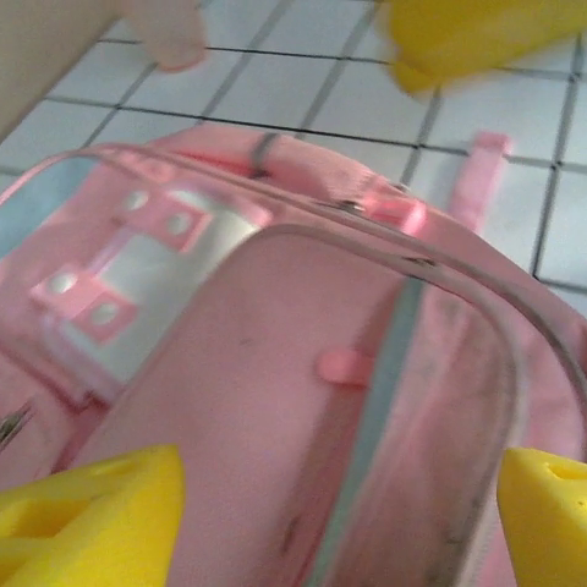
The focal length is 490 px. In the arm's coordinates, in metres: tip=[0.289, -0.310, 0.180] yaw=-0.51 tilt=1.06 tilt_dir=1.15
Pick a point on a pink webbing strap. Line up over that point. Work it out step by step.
Pink webbing strap: pixel (479, 171)
Where the gripper would land: (394, 558)
Offset right in the picture ≈ 0.080 m
Offset up in the picture ≈ 0.245 m
Picture right, in the arm's axes = (cos(yaw), sin(yaw)) = (cos(-0.51), sin(-0.51)) = (0.873, -0.488)
Picture up, in the arm's axes = (-sin(yaw), cos(yaw)) = (0.488, 0.873)
Move = offset right × picture right + offset up × picture up = 0.080 × (0.873, -0.488) + 0.245 × (0.488, 0.873) = (0.189, 0.175) m
Target = tip + move = (0.289, -0.310) + (0.189, 0.175) = (0.478, -0.135) m
Length of the move = √(0.189² + 0.175²) = 0.258 m
Lined up to begin with (within 0.02 m)? 0.258 ≥ 0.02, so no
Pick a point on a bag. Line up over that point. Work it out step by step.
Bag: pixel (228, 294)
Where the gripper would land: (394, 558)
Offset right in the picture ≈ -0.060 m
Offset up in the picture ≈ 0.096 m
Picture right, in the arm's axes = (cos(yaw), sin(yaw)) = (cos(-0.51), sin(-0.51)) = (0.873, -0.488)
Picture up, in the arm's axes = (-sin(yaw), cos(yaw)) = (0.488, 0.873)
Move = offset right × picture right + offset up × picture up = -0.060 × (0.873, -0.488) + 0.096 × (0.488, 0.873) = (-0.006, 0.113) m
Target = tip + move = (0.289, -0.310) + (-0.006, 0.113) = (0.283, -0.197) m
Length of the move = √((-0.006)² + 0.113²) = 0.113 m
Lined up to begin with (within 0.02 m)? 0.113 ≥ 0.02, so no
